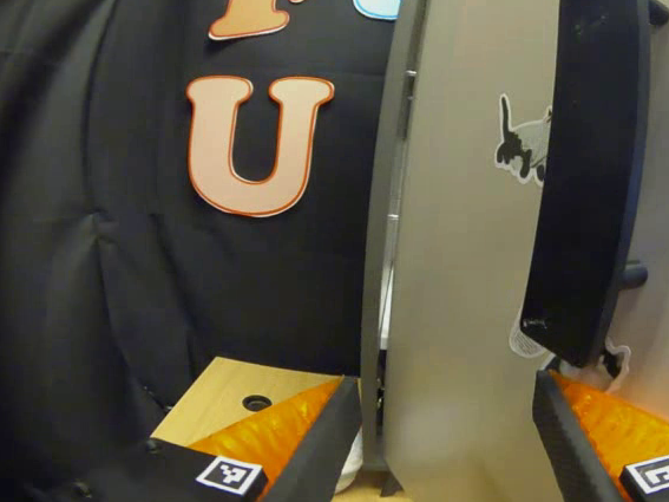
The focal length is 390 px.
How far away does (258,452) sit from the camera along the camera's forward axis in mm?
95

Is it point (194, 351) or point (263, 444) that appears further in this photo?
point (194, 351)

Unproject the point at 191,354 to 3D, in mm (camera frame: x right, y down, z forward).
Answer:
(-395, 313, 929)

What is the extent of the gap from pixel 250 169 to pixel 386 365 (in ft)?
1.73

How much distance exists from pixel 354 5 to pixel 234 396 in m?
0.94

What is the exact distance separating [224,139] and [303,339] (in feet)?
1.66

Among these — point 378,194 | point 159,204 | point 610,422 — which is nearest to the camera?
point 610,422

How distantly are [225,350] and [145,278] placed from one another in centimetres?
27.2

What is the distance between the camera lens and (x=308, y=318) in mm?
812

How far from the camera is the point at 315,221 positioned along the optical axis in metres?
0.74

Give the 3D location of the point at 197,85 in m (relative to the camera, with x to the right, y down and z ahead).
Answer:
(-0.313, -0.370, 0.693)

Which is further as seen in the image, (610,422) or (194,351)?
(194,351)

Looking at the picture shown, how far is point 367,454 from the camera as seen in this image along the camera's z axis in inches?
17.21

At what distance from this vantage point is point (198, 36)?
0.67m

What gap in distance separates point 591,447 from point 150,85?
0.93 meters

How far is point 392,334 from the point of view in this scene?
0.34 metres

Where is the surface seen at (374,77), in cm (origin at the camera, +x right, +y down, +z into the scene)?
(5.9, -36.8, 64.2)

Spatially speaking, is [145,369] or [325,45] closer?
[325,45]

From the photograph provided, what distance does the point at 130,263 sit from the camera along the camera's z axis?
0.82 m

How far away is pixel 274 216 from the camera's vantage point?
0.75 m

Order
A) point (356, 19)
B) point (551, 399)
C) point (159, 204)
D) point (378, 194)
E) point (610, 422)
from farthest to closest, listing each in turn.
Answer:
point (159, 204) > point (356, 19) > point (378, 194) > point (551, 399) > point (610, 422)

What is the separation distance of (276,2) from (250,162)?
0.39 m

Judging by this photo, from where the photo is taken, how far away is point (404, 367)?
12.55 inches
